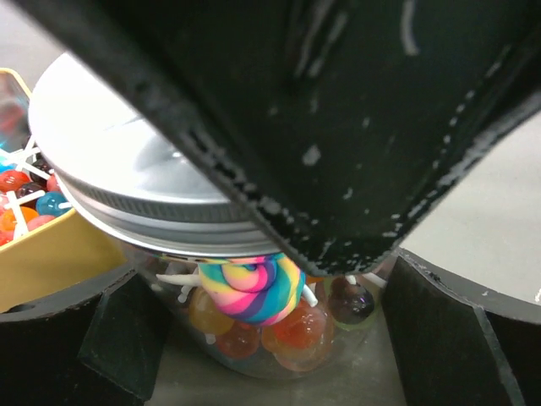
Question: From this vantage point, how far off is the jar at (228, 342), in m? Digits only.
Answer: 0.10

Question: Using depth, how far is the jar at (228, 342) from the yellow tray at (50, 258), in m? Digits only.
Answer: 0.07

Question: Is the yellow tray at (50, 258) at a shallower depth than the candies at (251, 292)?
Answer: nope

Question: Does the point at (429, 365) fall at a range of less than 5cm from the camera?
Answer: nope

